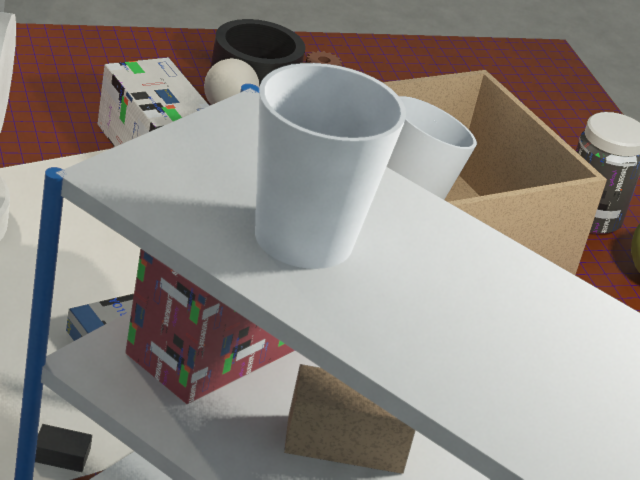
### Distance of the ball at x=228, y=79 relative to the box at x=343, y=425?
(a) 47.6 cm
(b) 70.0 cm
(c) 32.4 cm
(b) 70.0 cm

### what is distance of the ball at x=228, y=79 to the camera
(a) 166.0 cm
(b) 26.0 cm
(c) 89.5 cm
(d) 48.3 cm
(a) 166.0 cm

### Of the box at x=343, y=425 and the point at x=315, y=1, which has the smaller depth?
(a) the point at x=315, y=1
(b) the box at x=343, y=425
(b) the box at x=343, y=425

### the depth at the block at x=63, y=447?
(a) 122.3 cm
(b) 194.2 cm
(a) 122.3 cm

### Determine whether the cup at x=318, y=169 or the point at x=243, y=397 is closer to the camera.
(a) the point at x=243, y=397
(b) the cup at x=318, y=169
(b) the cup at x=318, y=169

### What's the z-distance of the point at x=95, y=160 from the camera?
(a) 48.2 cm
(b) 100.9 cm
(b) 100.9 cm

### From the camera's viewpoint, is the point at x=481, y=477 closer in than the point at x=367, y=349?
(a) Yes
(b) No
(b) No

